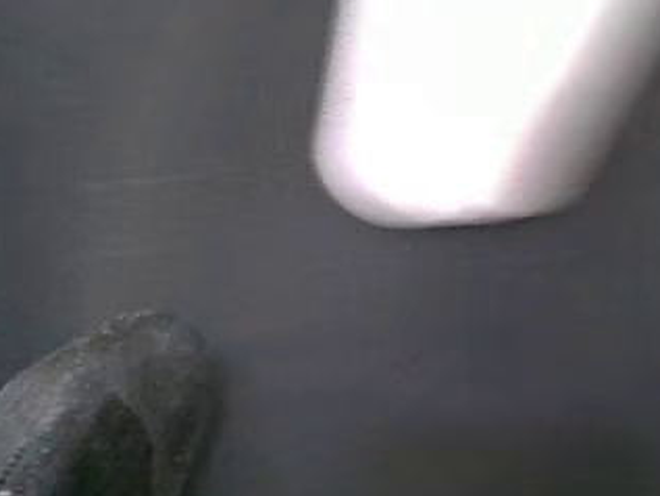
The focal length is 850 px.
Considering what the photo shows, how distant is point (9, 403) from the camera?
78 millimetres

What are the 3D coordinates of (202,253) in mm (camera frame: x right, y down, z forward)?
(-18, 1, 120)

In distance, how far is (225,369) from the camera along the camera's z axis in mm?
113

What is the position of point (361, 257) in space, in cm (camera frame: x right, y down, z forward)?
(0.4, 0.1, 11.8)

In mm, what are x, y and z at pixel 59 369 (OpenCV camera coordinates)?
(-25, 11, 81)

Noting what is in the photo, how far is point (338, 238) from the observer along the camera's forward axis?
119mm

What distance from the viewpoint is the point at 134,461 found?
8.1cm

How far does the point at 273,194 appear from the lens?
0.121 m

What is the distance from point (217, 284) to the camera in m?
0.118

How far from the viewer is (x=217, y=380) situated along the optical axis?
112 mm

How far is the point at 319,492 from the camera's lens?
0.348 ft

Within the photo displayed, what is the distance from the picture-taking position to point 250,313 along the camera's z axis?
11.7 centimetres
